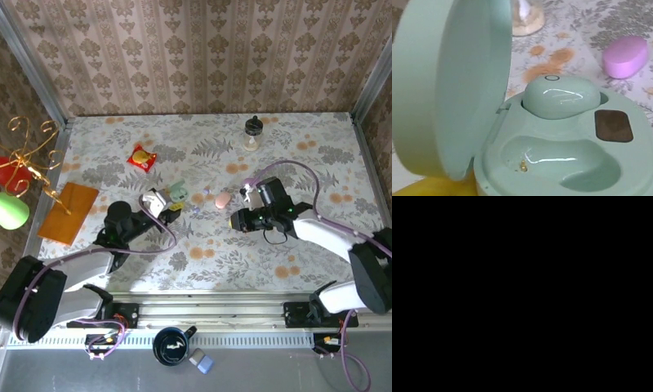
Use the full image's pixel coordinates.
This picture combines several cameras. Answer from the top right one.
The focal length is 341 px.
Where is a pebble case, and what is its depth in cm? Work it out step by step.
Position in the image: (625, 56)
Edges: (602, 57), (647, 57)
Size in the image = 647 - 602 = 45 px
Actual size ~ 5.0 cm
Distance from the camera = focal length * actual size / size in the image = 341 * 5.0 / 45 = 37.9 cm
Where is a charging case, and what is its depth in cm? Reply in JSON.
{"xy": [572, 175], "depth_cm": 6.8}
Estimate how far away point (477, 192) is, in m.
0.066
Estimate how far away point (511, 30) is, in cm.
10.3
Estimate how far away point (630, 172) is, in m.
0.063
